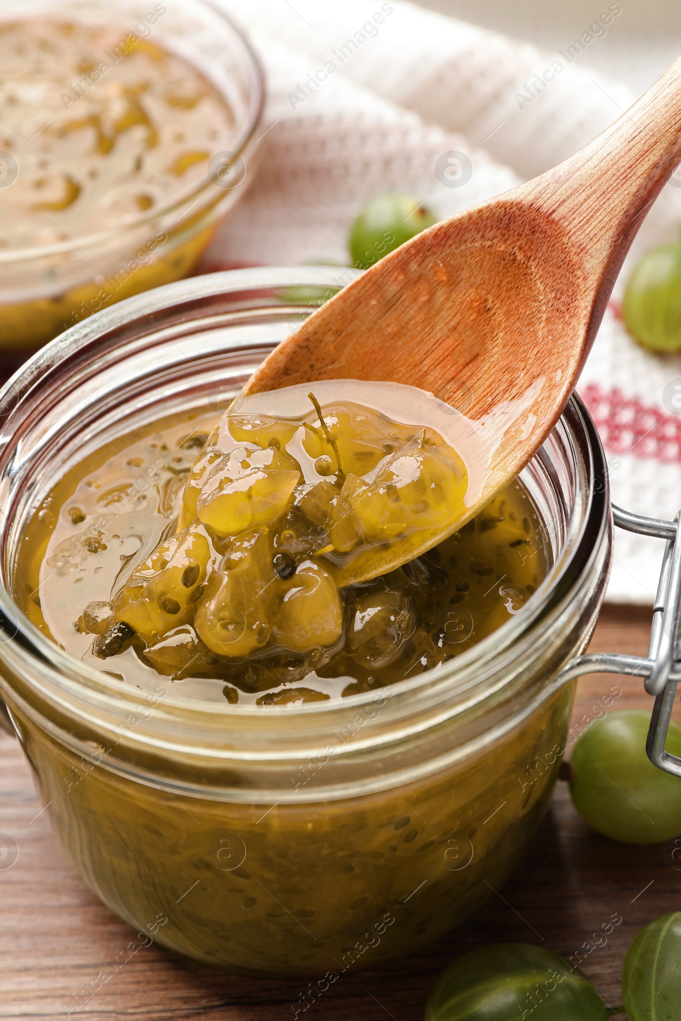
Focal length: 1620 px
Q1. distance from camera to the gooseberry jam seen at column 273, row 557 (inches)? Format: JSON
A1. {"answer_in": 8.9}

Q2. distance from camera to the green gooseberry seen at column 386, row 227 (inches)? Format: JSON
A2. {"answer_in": 13.2}

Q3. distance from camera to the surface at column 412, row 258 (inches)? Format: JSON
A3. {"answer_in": 9.7}

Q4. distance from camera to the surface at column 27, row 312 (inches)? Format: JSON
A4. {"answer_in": 13.3}

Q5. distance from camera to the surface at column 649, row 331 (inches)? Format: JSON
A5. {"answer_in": 13.1}

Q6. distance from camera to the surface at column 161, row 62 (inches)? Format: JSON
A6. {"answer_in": 15.6}

